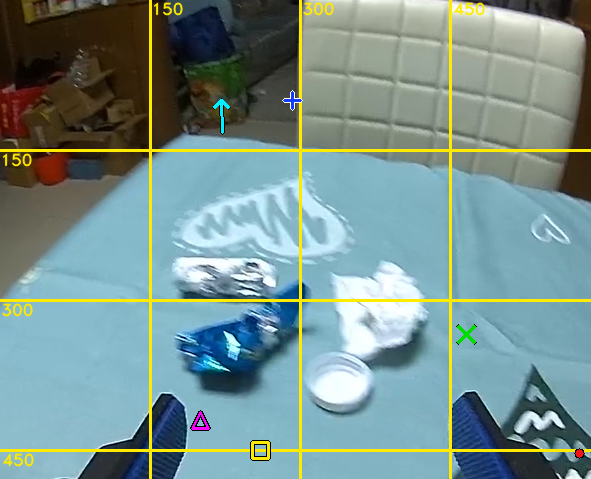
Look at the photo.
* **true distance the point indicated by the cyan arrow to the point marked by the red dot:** 2604 mm
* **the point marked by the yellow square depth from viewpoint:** 247 mm
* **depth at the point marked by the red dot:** 227 mm
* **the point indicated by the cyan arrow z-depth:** 2568 mm
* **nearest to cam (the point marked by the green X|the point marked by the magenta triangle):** The point marked by the magenta triangle
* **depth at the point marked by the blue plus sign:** 3002 mm
